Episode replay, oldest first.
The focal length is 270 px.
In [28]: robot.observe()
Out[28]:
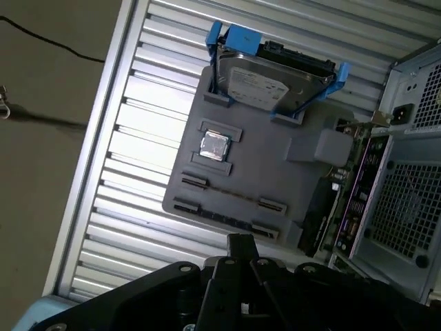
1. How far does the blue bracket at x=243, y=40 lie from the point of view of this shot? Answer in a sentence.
That's 21.3 cm.
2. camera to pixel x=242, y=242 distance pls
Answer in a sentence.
It's about 15.5 cm away.
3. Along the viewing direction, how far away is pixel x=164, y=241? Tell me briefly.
Around 38.0 cm.
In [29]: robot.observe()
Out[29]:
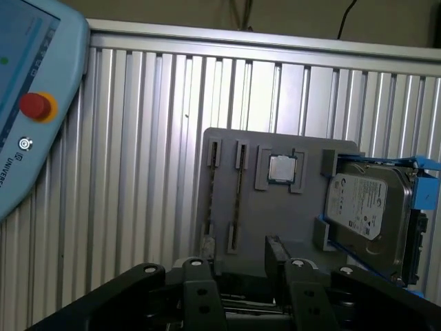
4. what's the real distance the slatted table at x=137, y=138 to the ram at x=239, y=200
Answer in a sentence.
It comes to 15.8 cm.
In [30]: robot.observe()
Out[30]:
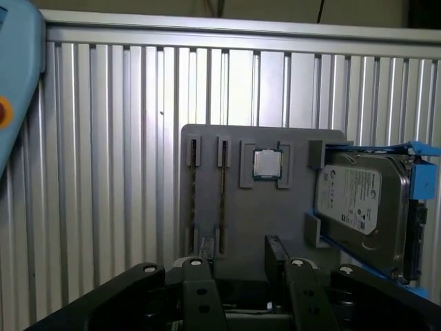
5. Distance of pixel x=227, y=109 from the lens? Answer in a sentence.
That's 33.7 cm.
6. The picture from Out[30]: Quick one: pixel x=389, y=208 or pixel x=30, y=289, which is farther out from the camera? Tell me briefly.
Pixel x=30, y=289, by depth.
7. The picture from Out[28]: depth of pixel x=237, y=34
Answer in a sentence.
The depth is 21.3 cm.
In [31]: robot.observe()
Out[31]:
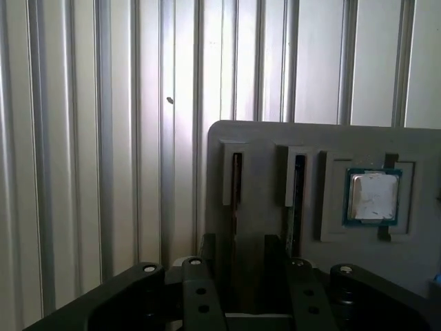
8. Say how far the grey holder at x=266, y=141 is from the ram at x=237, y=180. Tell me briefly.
About 3.5 cm, straight-line.
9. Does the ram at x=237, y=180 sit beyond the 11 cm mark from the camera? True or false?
True
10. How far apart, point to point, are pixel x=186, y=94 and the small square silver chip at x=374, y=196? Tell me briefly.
13.5 cm or so.
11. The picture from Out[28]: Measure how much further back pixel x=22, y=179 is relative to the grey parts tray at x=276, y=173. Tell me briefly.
Approximately 76.6 cm.
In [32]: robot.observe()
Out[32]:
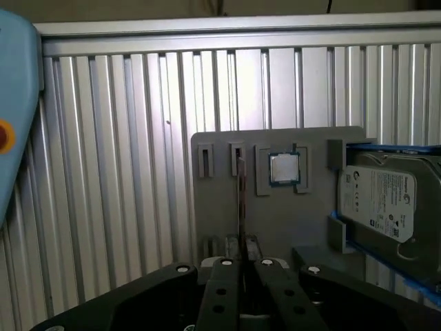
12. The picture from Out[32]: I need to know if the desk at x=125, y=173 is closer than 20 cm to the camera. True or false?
False
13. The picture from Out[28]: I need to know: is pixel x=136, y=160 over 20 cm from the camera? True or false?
True
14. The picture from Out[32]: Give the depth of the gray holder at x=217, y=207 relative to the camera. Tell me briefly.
31.8 cm, roughly.
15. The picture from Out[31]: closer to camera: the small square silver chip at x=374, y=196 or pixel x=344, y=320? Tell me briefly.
Pixel x=344, y=320, it seems.
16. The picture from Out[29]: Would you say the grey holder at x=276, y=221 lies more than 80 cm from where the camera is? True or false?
False
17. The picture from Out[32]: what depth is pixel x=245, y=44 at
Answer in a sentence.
I'd estimate 31.0 cm.
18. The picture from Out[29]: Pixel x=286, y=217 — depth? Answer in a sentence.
It's roughly 36.5 cm from the lens.
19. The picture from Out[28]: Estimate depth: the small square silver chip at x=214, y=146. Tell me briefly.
Approximately 35.5 cm.
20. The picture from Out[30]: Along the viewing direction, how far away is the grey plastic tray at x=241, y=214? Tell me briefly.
Depth: 34.1 cm.
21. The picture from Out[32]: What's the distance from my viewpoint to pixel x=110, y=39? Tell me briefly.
30.2 cm, roughly.
